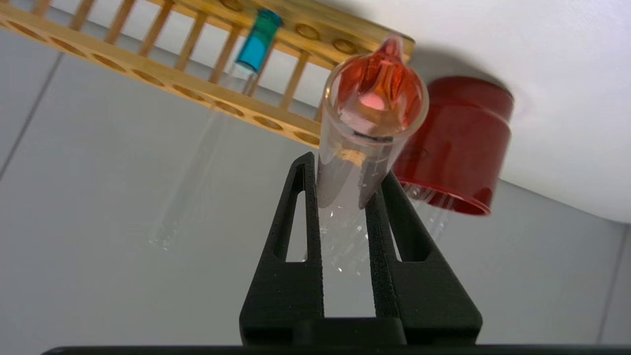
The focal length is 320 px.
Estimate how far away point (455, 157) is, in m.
0.218
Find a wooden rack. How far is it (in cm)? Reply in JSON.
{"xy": [323, 36], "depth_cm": 22.8}
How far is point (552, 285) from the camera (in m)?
0.441
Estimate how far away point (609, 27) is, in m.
0.156
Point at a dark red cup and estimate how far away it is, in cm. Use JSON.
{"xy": [450, 160], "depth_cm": 21.8}
